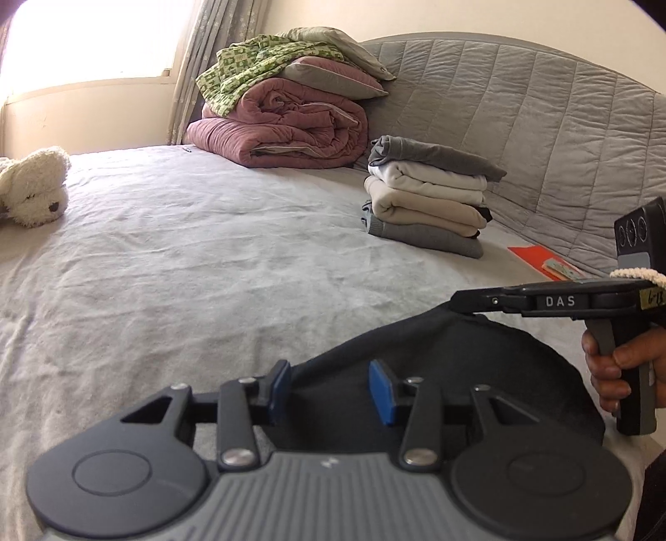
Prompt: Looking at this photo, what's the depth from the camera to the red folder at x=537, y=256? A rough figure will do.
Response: Around 557 millimetres.

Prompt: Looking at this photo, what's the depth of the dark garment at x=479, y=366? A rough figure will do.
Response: Around 182 millimetres.

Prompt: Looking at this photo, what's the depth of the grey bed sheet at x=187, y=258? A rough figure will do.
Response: Around 298 millimetres.

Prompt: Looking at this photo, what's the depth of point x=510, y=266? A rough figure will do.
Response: Around 481 millimetres.

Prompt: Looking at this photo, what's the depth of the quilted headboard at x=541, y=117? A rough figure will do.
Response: Around 626 millimetres.

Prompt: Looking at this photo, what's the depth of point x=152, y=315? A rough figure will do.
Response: Around 209 millimetres.

